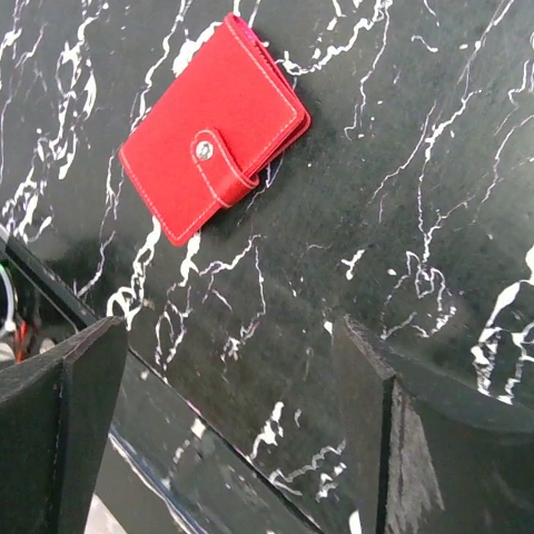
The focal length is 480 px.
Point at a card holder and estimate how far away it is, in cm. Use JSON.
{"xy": [228, 117], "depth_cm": 24.3}
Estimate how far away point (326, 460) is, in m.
0.249
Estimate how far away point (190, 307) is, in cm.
29.5
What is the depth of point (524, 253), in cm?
19.3
